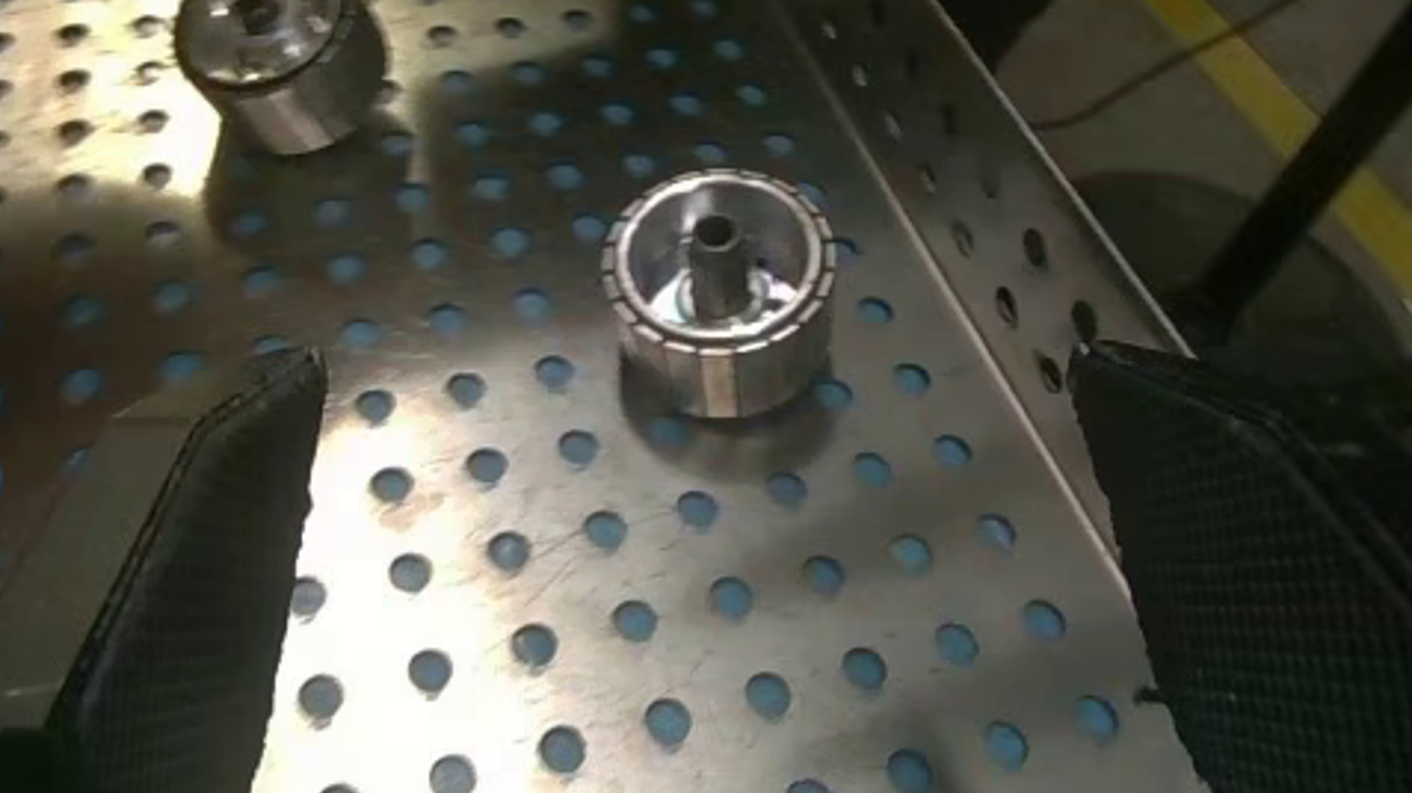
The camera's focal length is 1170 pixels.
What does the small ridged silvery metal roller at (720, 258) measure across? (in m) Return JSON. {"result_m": 0.034}
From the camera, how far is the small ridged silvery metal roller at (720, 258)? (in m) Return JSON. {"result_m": 0.175}
